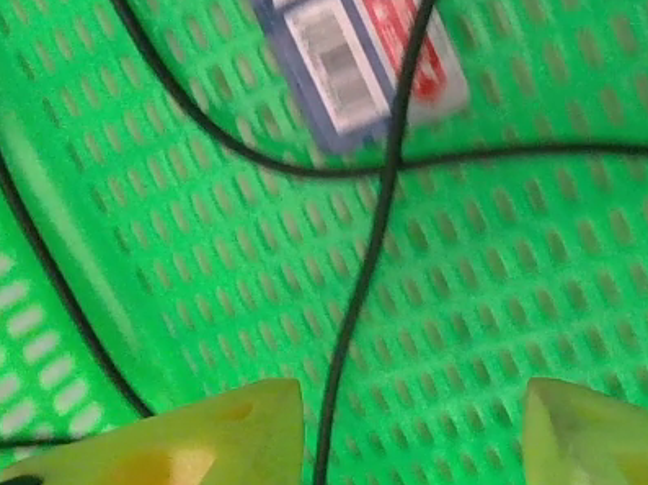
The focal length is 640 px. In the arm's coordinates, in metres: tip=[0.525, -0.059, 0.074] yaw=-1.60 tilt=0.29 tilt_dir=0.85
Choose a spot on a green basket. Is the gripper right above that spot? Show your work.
Green basket: pixel (612, 275)
Where the gripper would land: (463, 278)
Offset right in the image ≈ 0.031 m
Offset up in the image ≈ 0.005 m
Image right, in the arm's axes = (cos(yaw), sin(yaw)) = (cos(-1.60), sin(-1.60)) = (-0.029, -1.000)
Image up, in the arm's axes = (-sin(yaw), cos(yaw)) = (1.000, -0.029)
Move = offset right · image right + offset up · image up = 0.031 · (-0.029, -1.000) + 0.005 · (1.000, -0.029) = (0.004, -0.031) m
Goal = tip + move = (0.525, -0.059) + (0.004, -0.031) = (0.529, -0.090) m
Length of the move = √(0.004² + (-0.031)²) = 0.031 m
Lined up (within 0.02 m)? 0.031 ≥ 0.02, so no
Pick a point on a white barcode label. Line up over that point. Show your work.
White barcode label: pixel (319, 25)
Where the gripper would land: (463, 278)
Offset right in the image ≈ -0.030 m
Offset up in the image ≈ 0.053 m
Image right, in the arm's axes = (cos(yaw), sin(yaw)) = (cos(-1.60), sin(-1.60)) = (-0.029, -1.000)
Image up, in the arm's axes = (-sin(yaw), cos(yaw)) = (1.000, -0.029)
Move = offset right · image right + offset up · image up = -0.030 · (-0.029, -1.000) + 0.053 · (1.000, -0.029) = (0.054, 0.028) m
Goal = tip + move = (0.525, -0.059) + (0.054, 0.028) = (0.579, -0.031) m
Length of the move = √(0.054² + 0.028²) = 0.061 m
Lined up already (within 0.02 m)? 0.061 ≥ 0.02, so no
